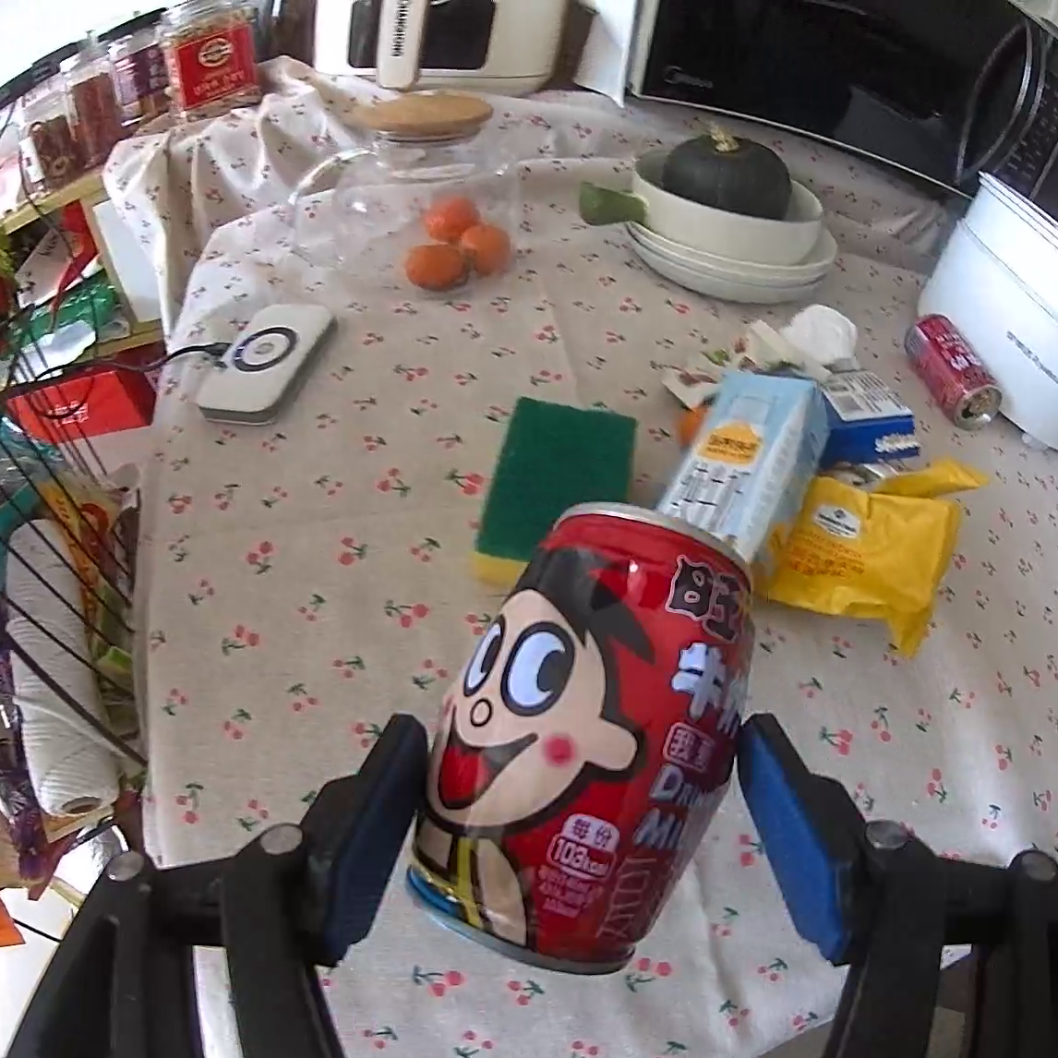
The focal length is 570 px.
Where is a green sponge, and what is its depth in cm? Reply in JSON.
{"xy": [560, 456], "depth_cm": 24.4}
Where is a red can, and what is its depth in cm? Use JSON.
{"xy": [582, 756], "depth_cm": 8.6}
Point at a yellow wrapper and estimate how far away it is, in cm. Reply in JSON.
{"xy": [869, 556], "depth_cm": 24.2}
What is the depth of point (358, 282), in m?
0.335
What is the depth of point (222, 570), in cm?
22.5
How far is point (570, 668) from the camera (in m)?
0.092
